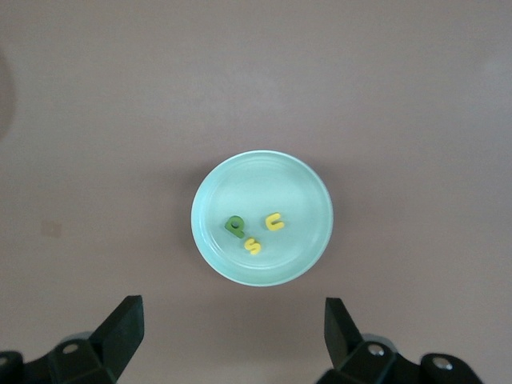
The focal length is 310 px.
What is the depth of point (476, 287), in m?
0.49
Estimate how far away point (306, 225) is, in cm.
45.8
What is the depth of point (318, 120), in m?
0.44
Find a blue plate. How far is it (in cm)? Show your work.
Position in the image: (246, 244)
Endpoints: (191, 218), (332, 218)
Size in pixels = 332 - 191 = 141 px
Physical size ≈ 19.9 cm
Depth = focal length × physical size / size in pixels = 310 × 19.9 / 141 = 43.8 cm
